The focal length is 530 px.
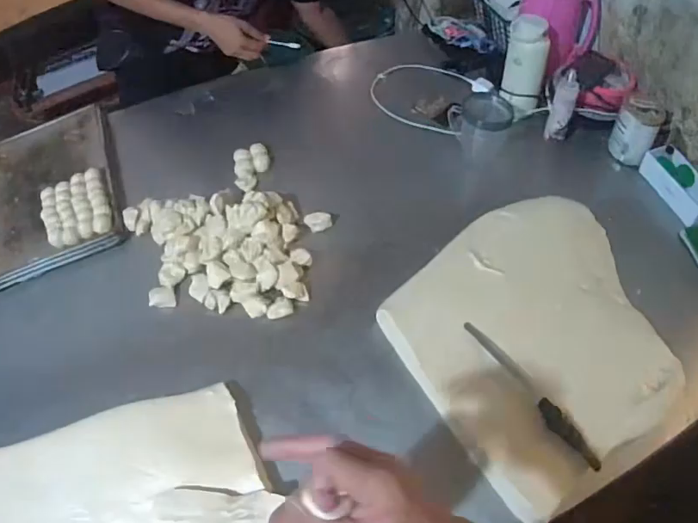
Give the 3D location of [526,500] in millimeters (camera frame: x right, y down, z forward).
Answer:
(250, 324, 647)

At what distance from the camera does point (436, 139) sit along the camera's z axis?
1.02 metres

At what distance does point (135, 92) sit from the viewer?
1.21 m

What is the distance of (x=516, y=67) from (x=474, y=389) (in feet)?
2.35

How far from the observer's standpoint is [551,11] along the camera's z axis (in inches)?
40.32

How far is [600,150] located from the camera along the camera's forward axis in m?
1.07

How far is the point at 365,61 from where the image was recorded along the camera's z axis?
1295 mm

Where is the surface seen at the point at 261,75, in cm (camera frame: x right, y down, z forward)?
(-21.1, -46.8, 125.8)

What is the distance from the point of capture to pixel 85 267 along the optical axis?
0.87 metres

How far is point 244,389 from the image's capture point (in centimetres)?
78.1

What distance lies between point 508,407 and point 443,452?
11.3cm

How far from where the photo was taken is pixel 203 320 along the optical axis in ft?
2.75

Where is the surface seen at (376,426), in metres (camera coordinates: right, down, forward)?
(0.042, 0.234, 0.727)

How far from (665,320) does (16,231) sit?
1225 mm

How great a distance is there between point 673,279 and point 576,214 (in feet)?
0.76

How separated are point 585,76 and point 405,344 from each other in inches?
28.99

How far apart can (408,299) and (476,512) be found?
0.35 metres

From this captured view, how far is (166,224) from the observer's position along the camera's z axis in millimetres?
904
